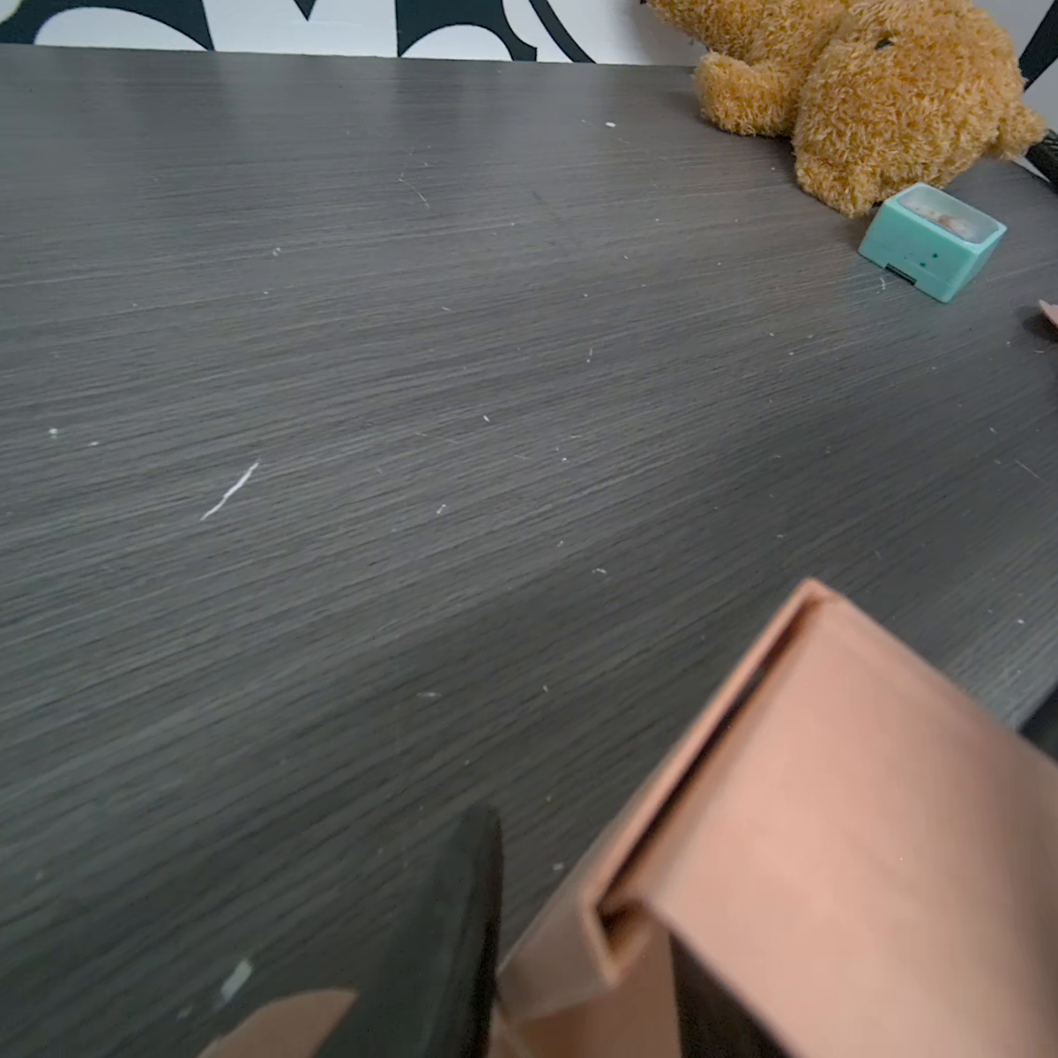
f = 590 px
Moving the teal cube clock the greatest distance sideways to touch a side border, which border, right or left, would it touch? left
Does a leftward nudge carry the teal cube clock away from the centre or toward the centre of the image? toward the centre
